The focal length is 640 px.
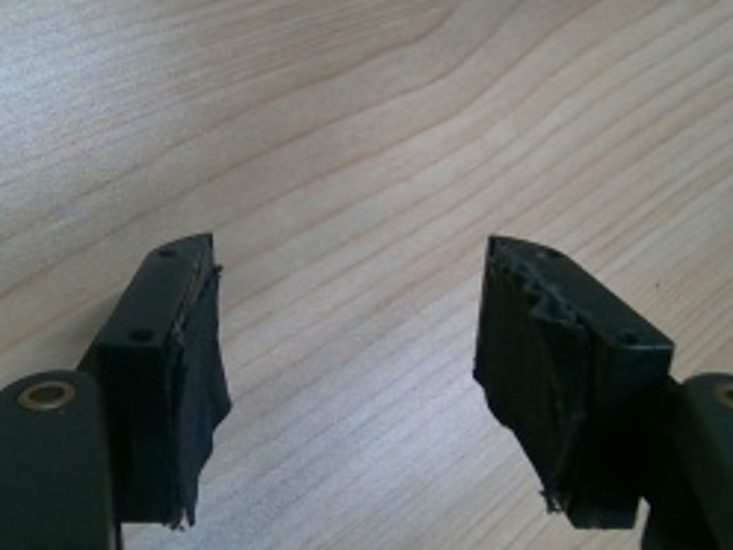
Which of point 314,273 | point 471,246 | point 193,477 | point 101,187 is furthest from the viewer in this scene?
point 471,246

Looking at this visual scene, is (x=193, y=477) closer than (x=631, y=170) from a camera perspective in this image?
Yes

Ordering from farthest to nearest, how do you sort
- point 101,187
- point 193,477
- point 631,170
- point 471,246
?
point 631,170
point 471,246
point 101,187
point 193,477

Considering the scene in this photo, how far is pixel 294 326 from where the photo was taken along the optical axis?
13.0 cm

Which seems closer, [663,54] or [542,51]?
[542,51]

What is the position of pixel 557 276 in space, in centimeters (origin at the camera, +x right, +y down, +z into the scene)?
(2.5, 0.0, 9.1)

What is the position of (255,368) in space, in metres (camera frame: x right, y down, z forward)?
(-0.022, 0.018, 0.125)

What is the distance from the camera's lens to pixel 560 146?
169mm

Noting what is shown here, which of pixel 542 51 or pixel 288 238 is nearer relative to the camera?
pixel 288 238

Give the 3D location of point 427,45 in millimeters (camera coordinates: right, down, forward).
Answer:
(13, -51, 146)

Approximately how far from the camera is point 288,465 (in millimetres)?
129

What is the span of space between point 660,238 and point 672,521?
0.428 feet

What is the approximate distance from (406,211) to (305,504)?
6.6cm

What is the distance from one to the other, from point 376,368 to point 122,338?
0.251 ft

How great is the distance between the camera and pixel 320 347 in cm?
13.3

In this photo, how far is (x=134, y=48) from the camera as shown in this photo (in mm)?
112

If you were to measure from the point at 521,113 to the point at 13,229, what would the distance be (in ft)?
0.39

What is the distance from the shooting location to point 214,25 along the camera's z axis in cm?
12.0

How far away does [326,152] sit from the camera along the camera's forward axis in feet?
0.44

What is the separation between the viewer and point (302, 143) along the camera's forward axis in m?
0.13

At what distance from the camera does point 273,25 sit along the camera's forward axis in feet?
0.41
